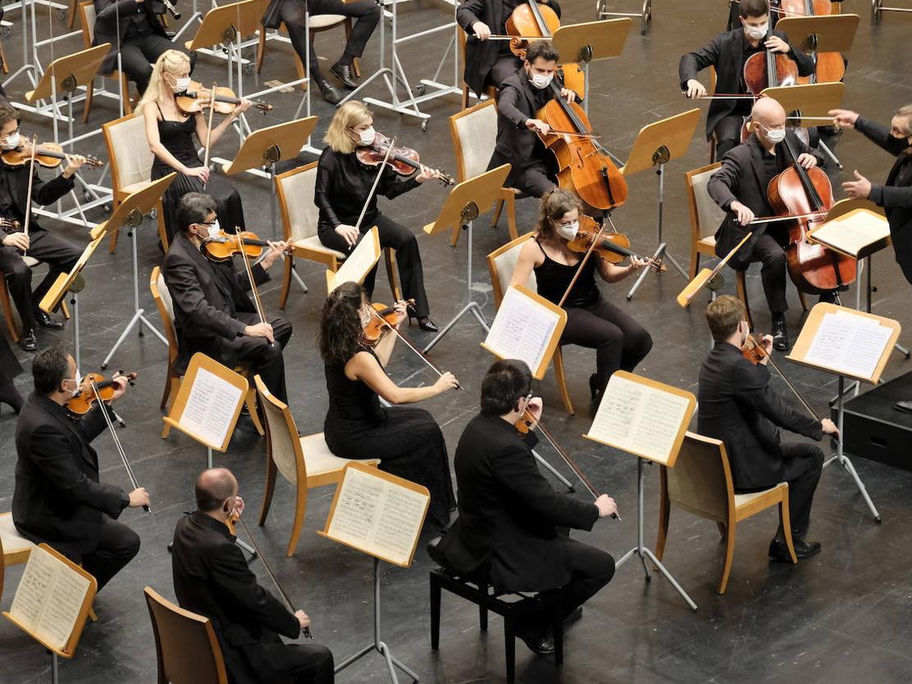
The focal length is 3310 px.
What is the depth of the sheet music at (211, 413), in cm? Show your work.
Endpoints: (223, 378), (200, 443)
Real size ≈ 28.1 cm
Size in pixels = √((223 − 200)² + (443 − 378)²) = 69 px
Depth = focal length × real size / size in pixels = 3310 × 28.1 / 69 = 1348.0 cm
